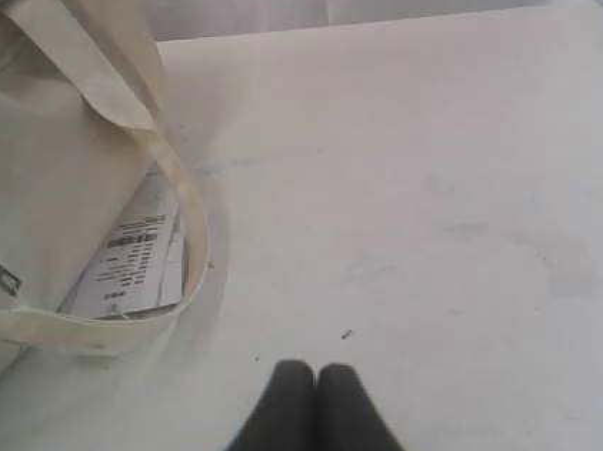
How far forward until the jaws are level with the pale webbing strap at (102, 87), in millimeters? 288 mm.
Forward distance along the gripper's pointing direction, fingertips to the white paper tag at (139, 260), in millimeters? 282 mm.
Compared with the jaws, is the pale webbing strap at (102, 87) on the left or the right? Left.
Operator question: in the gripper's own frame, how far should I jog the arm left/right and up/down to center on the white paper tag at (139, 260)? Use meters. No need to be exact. 0.10 m to the left and 0.09 m down.
